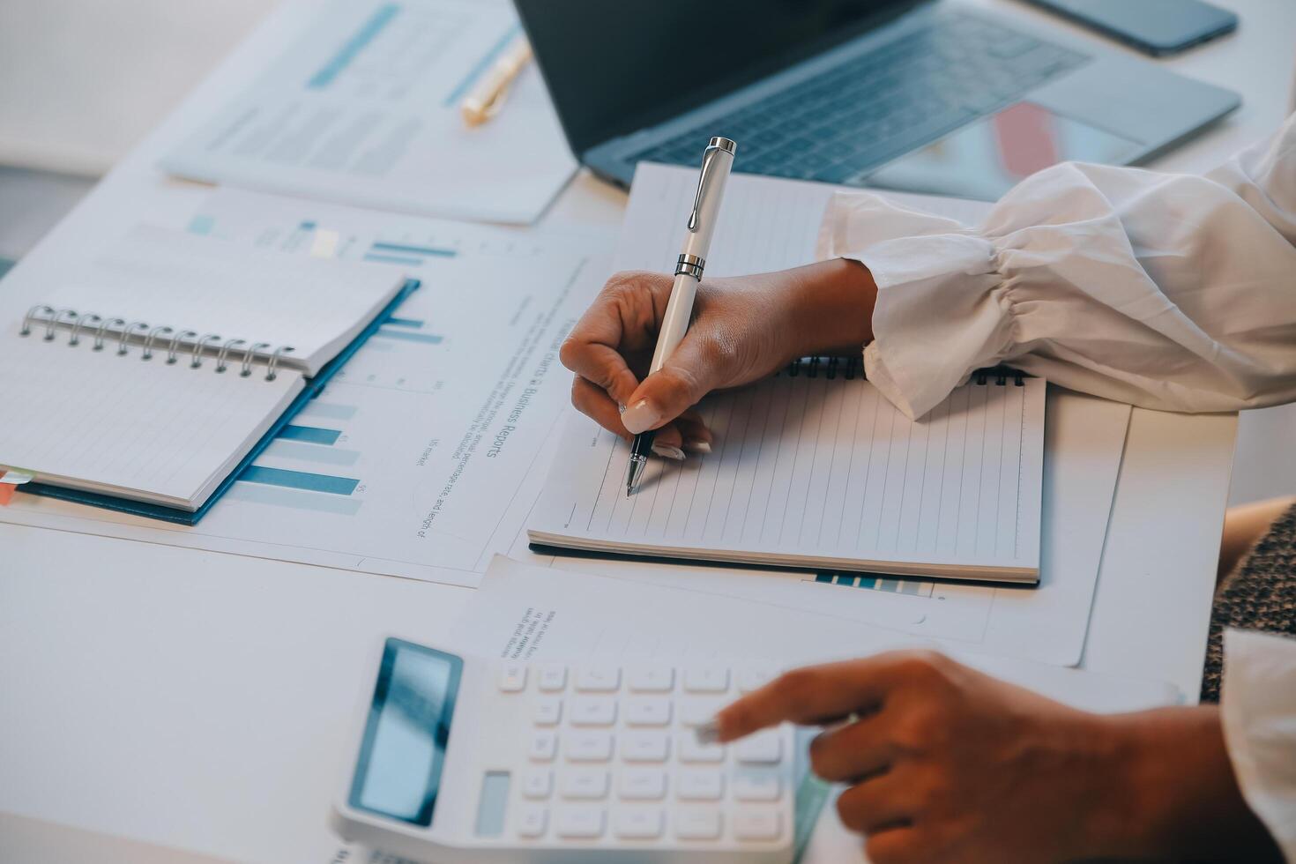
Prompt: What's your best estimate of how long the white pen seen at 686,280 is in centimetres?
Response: 13.7 cm

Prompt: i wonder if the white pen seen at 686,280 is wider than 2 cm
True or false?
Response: false

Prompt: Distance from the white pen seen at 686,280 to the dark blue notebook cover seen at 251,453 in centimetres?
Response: 18.4 cm

